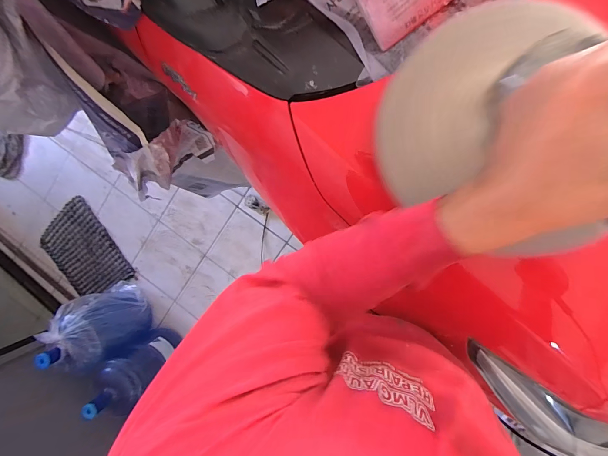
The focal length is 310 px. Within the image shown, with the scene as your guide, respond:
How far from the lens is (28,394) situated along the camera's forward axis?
1114 mm

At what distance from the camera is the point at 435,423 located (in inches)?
9.68

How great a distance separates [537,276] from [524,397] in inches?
8.22

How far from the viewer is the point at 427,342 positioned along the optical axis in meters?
0.434

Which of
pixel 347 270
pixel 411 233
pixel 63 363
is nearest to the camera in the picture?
pixel 411 233

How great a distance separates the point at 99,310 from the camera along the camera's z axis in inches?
50.13

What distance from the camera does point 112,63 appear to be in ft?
1.927

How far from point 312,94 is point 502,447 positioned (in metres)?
0.428

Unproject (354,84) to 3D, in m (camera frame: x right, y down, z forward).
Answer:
(0.061, -0.173, 0.372)

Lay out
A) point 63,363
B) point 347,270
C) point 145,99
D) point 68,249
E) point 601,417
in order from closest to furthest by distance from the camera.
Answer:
point 347,270 → point 601,417 → point 145,99 → point 63,363 → point 68,249

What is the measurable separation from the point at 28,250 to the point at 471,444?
2110 millimetres

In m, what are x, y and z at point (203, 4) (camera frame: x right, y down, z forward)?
(-0.121, -0.269, 0.370)

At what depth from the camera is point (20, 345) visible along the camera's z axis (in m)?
1.295

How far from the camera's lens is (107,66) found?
57.5 cm

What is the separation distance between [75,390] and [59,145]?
111.3 centimetres

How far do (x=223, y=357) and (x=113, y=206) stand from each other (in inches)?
62.60

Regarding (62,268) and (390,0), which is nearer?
(390,0)

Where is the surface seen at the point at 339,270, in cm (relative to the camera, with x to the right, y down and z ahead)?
(3.3, 4.0, 28.8)

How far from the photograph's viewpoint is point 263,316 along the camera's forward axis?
26.7 centimetres

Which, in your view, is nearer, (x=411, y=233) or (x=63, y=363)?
(x=411, y=233)

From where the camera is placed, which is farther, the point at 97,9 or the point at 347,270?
the point at 97,9

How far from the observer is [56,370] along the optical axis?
3.780 feet

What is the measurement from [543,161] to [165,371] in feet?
0.878
